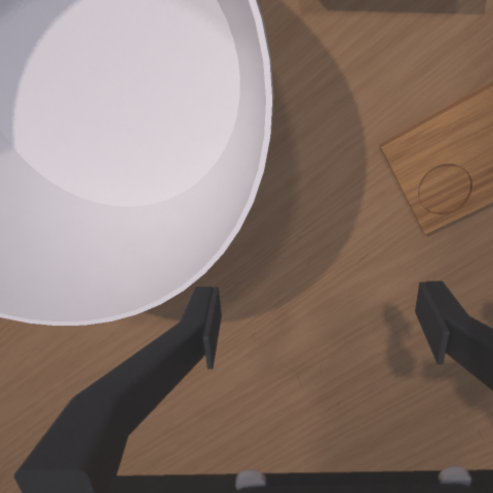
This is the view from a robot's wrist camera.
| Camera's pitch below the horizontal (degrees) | 65 deg |
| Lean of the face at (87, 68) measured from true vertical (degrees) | 90 deg |
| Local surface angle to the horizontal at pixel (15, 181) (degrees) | 68 deg |
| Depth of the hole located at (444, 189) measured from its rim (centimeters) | 0.4 centimeters |
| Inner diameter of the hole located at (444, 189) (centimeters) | 3.5 centimeters |
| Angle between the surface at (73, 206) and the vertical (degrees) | 24 deg |
